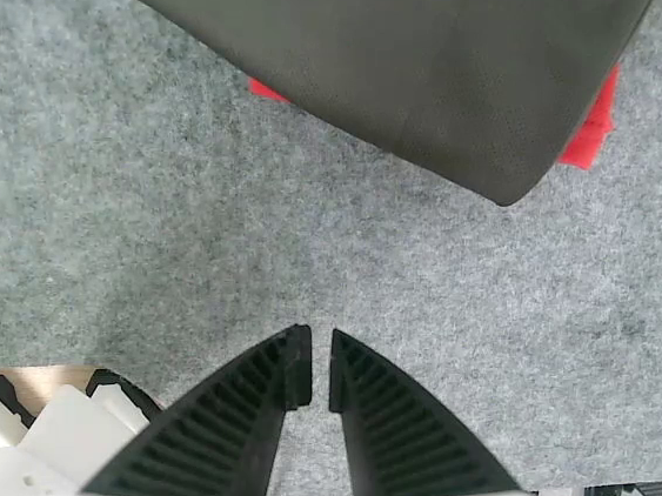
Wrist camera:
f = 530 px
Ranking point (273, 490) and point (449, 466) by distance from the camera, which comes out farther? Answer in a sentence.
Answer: Of point (273, 490) and point (449, 466), the more remote from the camera is point (273, 490).
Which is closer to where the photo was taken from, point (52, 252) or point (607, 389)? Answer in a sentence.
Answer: For point (52, 252) versus point (607, 389), closer to the camera is point (52, 252).
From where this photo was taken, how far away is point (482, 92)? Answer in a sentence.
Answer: In camera coordinates, point (482, 92) has a depth of 161 millimeters.
